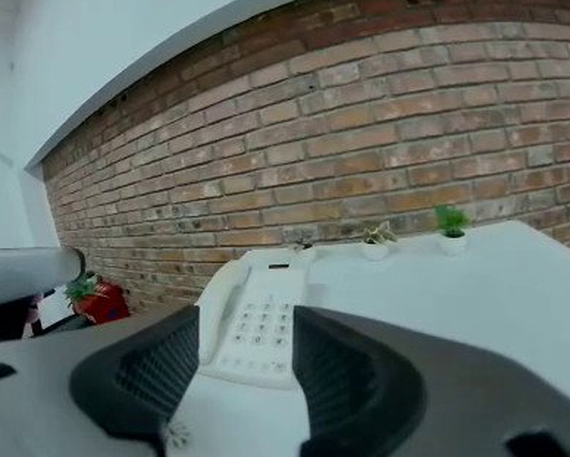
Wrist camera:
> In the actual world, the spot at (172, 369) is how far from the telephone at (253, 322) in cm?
distance from the spot at (172, 369) to the telephone at (253, 322) is roughly 24.0 cm
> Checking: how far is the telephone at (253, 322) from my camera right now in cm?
In this image, the depth of the telephone at (253, 322) is roughly 30.6 cm.
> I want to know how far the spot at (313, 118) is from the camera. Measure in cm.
The photo places the spot at (313, 118) at a depth of 54.3 cm.
